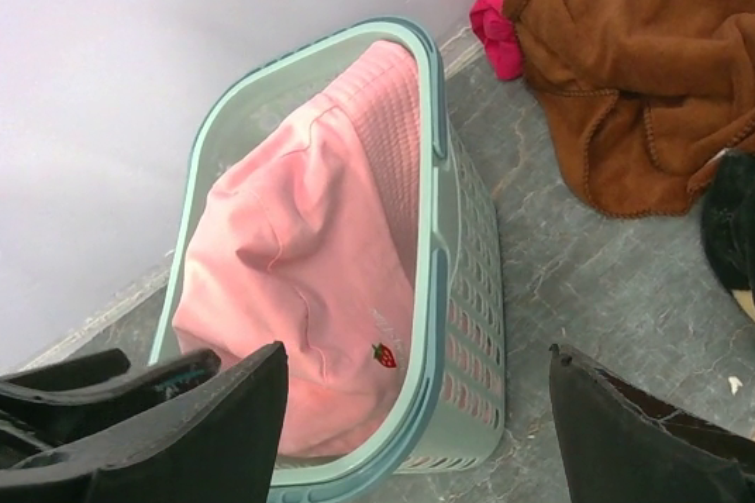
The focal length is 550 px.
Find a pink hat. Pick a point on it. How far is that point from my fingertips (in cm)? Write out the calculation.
Where the fingertips would meet: at (417, 362), depth ≈ 14.9 cm
Pink hat: at (300, 252), depth ≈ 29.2 cm
Forward = object depth - fingertip depth = 29.2 - 14.9 = 14.3 cm
Right of the fingertips ≈ -6.3 cm
Down from the fingertips ≈ -4.2 cm
Total distance = sqrt(forward^2 + right^2 + down^2) = sqrt(14.3^2 + (-6.3)^2 + (-4.2)^2) = 16.2 cm
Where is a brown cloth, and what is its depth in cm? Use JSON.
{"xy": [664, 65], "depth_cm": 37.1}
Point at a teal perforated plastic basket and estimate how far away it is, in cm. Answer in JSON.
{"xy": [444, 424], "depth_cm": 28.4}
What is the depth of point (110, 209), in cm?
55.1
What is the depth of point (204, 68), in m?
0.47
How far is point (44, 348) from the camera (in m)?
0.69
